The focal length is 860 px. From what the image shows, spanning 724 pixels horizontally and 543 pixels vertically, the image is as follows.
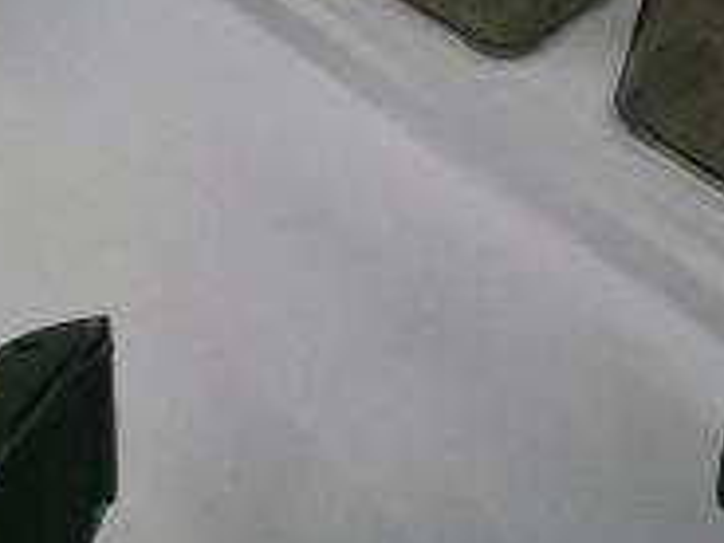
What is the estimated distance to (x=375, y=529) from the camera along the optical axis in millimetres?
136

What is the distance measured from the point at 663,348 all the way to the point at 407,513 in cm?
5.6

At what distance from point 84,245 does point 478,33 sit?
3.98 inches

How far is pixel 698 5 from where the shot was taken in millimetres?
155

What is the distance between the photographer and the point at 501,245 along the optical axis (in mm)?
169

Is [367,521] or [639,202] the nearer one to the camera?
[367,521]

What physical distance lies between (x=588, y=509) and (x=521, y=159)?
7.7cm

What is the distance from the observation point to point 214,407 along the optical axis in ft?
0.492

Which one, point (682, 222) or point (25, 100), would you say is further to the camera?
point (25, 100)

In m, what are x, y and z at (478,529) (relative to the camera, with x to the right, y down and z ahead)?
(0.018, 0.041, 0.135)

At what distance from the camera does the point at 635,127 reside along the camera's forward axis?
18.5 cm

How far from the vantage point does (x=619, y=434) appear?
144 millimetres

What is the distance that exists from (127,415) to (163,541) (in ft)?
0.081

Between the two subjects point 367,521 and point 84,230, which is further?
point 84,230

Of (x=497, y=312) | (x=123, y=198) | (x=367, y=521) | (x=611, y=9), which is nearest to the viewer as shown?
(x=367, y=521)

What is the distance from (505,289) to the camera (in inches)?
6.42

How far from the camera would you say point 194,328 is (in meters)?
0.160

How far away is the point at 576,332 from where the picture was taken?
0.515 ft

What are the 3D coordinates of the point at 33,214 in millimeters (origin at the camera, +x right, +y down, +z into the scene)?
(-70, -12, 179)

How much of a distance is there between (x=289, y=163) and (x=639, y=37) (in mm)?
75

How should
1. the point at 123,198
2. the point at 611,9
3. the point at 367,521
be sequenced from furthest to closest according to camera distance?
the point at 611,9 > the point at 123,198 > the point at 367,521

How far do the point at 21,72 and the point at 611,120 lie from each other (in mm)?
139

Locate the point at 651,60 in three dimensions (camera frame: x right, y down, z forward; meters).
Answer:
(0.057, -0.041, 0.172)
